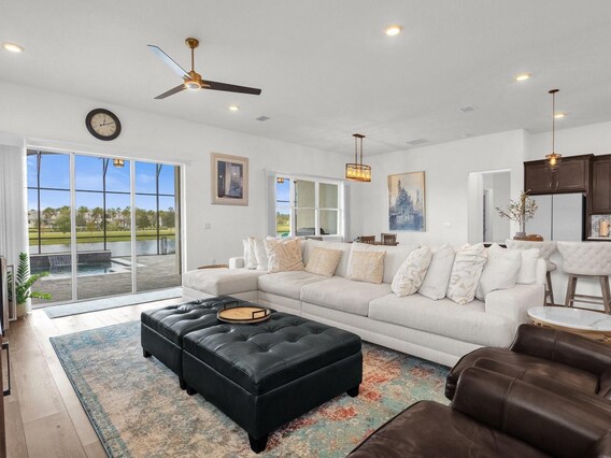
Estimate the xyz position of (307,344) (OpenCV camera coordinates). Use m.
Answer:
(0.01, 0.71, 2.08)

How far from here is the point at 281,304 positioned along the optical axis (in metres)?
3.91

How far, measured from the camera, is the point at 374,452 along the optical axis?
1.08 metres

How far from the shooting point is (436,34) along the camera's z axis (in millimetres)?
3099

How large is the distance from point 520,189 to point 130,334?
666 centimetres

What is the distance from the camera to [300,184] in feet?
25.7

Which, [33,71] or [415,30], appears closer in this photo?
[415,30]

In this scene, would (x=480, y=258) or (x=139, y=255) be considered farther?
(x=139, y=255)

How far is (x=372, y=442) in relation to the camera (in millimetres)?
1146

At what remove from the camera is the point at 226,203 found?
620 cm

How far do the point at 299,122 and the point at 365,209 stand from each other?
372cm

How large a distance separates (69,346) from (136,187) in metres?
2.86

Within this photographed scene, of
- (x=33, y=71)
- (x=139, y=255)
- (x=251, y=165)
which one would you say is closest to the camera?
(x=33, y=71)

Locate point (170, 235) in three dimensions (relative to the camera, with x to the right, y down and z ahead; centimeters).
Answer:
(-253, 13, 627)

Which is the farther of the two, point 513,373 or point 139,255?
point 139,255

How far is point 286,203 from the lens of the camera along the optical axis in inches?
297

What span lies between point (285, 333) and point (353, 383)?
1.82ft

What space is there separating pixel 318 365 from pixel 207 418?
2.53ft

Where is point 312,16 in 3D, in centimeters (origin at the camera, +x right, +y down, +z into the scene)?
(6, -178, 283)

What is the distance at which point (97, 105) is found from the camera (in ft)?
15.6

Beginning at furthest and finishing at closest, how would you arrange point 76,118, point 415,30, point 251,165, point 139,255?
point 251,165 > point 139,255 > point 76,118 > point 415,30

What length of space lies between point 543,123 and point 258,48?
5.24 m

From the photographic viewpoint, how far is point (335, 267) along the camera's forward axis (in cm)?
419
